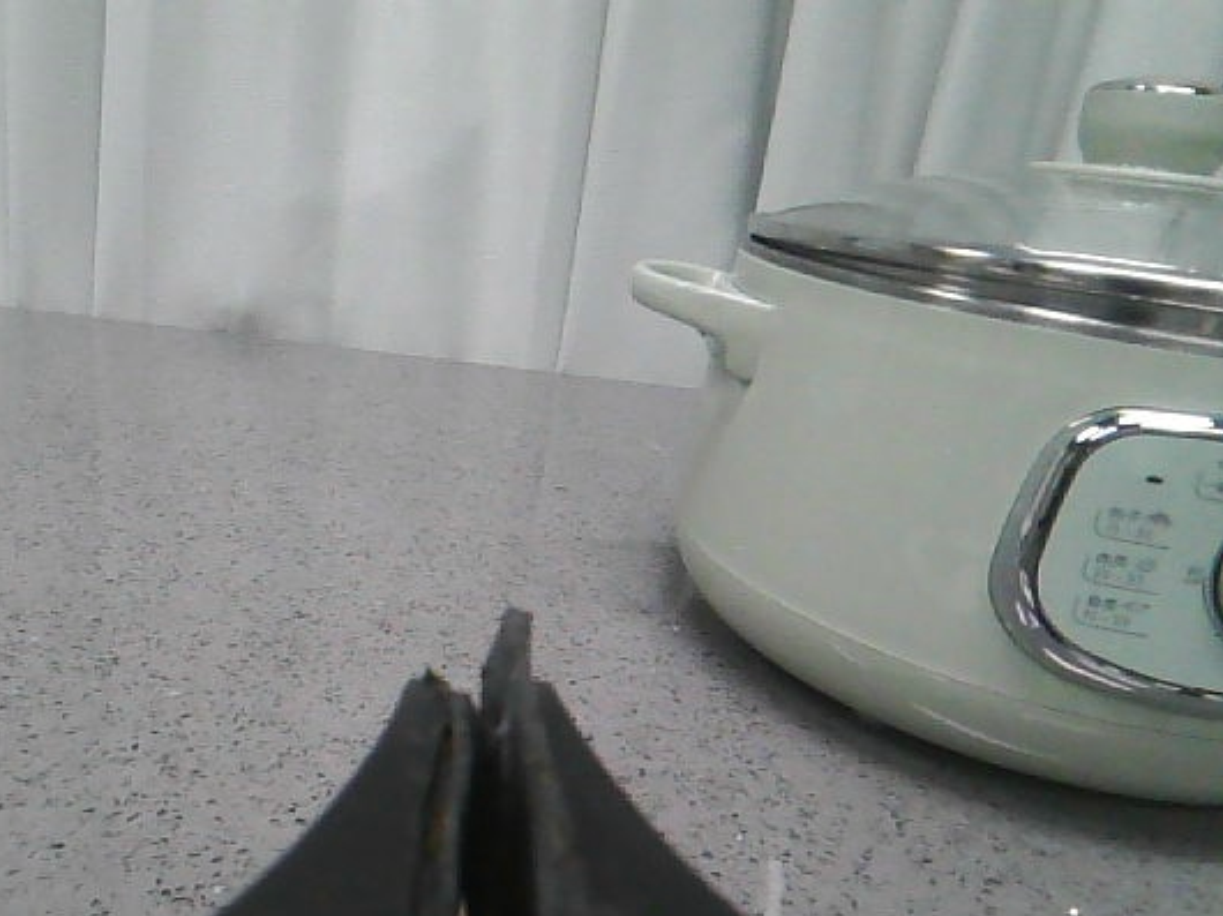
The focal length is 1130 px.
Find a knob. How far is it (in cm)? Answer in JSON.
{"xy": [1152, 121], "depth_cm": 34.5}
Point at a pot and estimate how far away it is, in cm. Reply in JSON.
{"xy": [951, 531], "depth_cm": 30.0}
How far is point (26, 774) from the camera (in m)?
0.278
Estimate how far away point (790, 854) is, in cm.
28.4
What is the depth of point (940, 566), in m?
0.303
